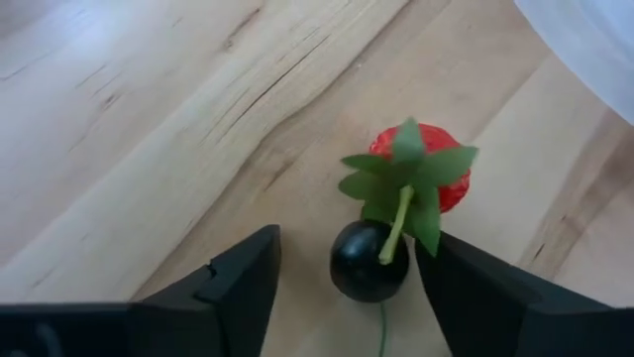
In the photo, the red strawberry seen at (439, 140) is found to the right of the gripper.
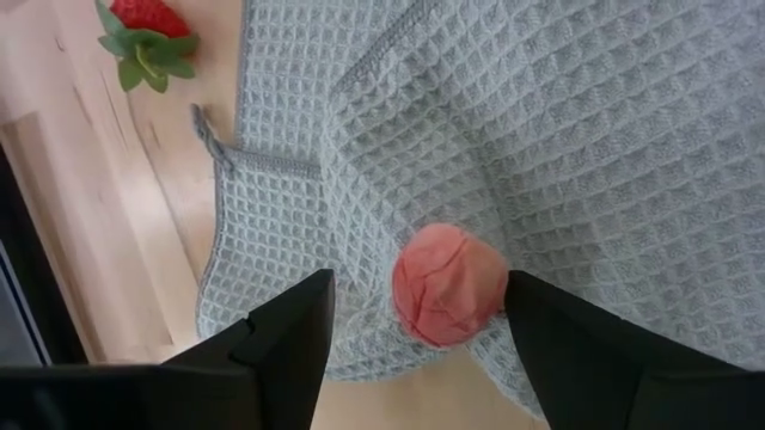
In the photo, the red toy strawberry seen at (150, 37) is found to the left of the gripper.
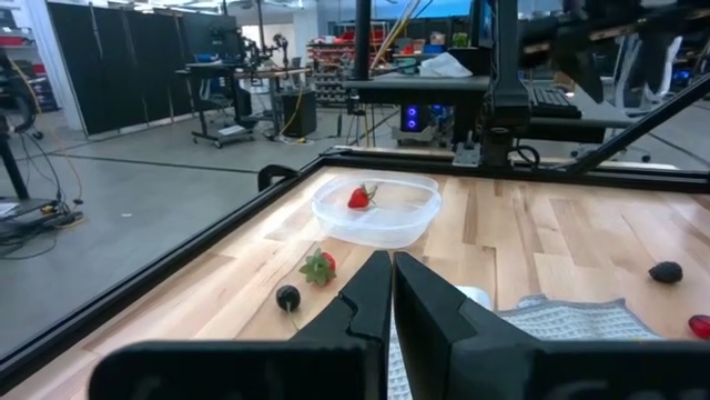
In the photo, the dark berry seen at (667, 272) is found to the right of the gripper.
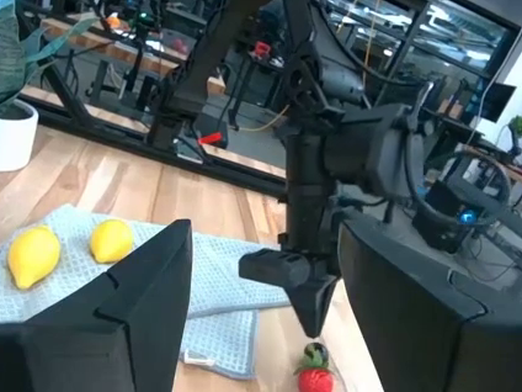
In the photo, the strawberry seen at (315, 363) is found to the right of the gripper.
